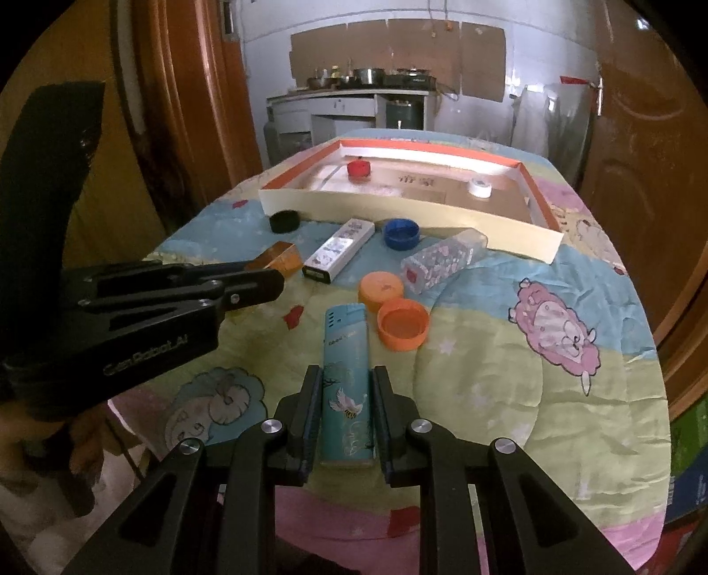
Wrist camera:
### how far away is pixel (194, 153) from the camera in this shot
The camera is 29.1 cm from pixel (194, 153).

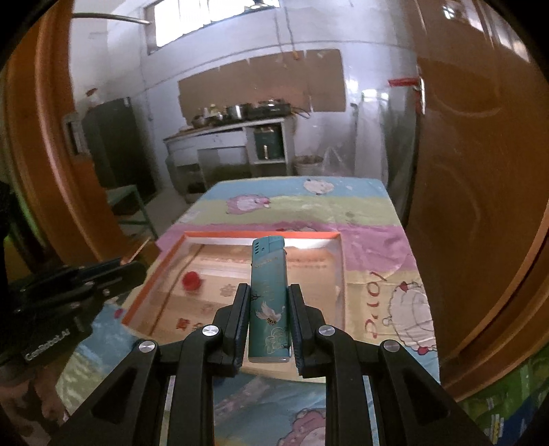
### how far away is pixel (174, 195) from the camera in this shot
The camera is 245.5 cm from pixel (174, 195).

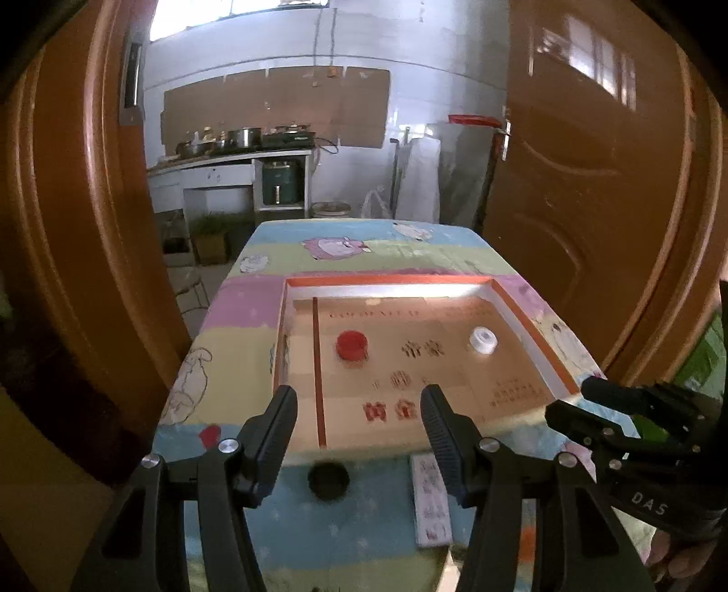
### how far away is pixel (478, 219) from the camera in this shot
The camera is 121.1 cm from pixel (478, 219).

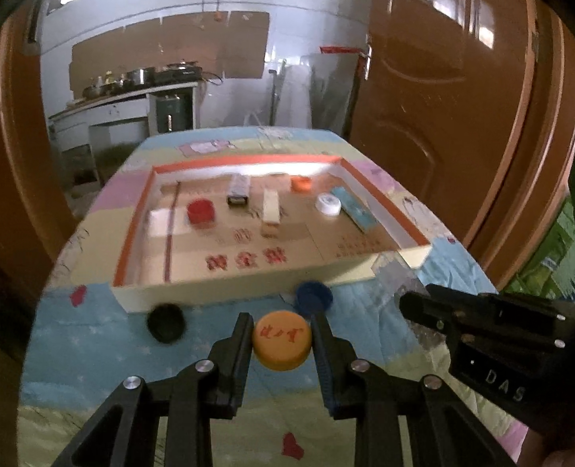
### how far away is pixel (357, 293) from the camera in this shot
The camera is 20.6 cm from pixel (357, 293).

